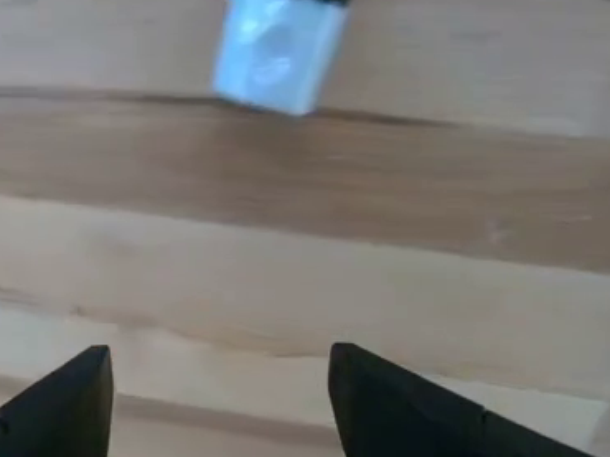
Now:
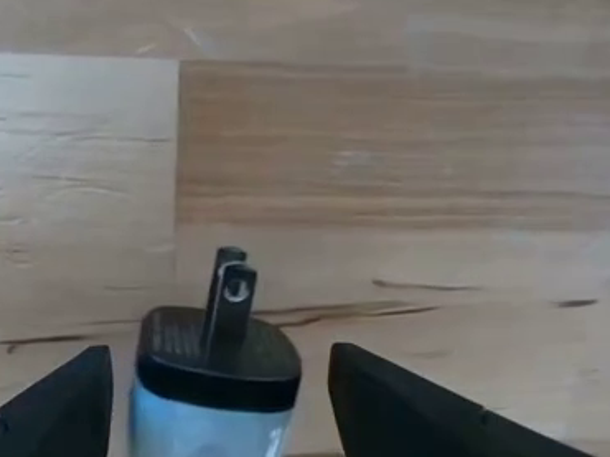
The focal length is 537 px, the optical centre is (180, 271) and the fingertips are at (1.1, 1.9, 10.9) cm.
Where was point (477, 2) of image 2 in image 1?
out of view
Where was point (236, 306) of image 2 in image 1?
out of view
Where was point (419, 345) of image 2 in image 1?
[468, 23]
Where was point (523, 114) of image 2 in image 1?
out of view
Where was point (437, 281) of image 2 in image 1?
out of view
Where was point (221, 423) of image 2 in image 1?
[289, 6]
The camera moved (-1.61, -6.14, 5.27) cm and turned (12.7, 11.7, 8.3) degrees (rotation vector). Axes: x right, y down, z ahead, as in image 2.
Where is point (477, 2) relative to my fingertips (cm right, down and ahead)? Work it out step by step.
Match in image 1: out of view, so can't triangulate
Depth ~ 10.5 cm
Right of the camera = (x - centre x) * depth / focal length = (477 - 180) * 10.5 / 537 = 5.8 cm
Down from the camera = (y - centre y) * depth / focal length = (2 - 271) * 10.5 / 537 = -5.3 cm
Offset = (right, down, depth) - fingertips = (5.8, -5.3, 10.5) - (1.1, 1.9, 10.9) = (4.7, -7.2, -0.4) cm
Is that point where the fingertips would close? no
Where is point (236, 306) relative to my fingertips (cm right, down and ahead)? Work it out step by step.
Match in image 1: out of view, so can't triangulate
Depth ~ 10.2 cm
Right of the camera = (x - centre x) * depth / focal length = (236 - 180) * 10.2 / 537 = 1.1 cm
Down from the camera = (y - centre y) * depth / focal length = (306 - 271) * 10.2 / 537 = 0.7 cm
Offset = (right, down, depth) - fingertips = (1.1, 0.7, 10.2) - (1.1, 1.9, 10.9) = (0.0, -1.2, -0.7) cm
Is that point where the fingertips would close? maybe
